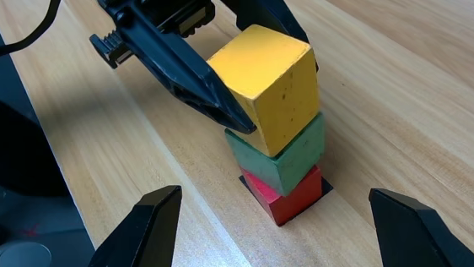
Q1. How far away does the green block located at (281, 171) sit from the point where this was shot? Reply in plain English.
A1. About 185 millimetres.

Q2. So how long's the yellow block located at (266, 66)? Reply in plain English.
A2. My estimate is 60 millimetres.

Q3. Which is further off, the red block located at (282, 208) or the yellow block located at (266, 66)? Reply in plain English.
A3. The red block lies farther out.

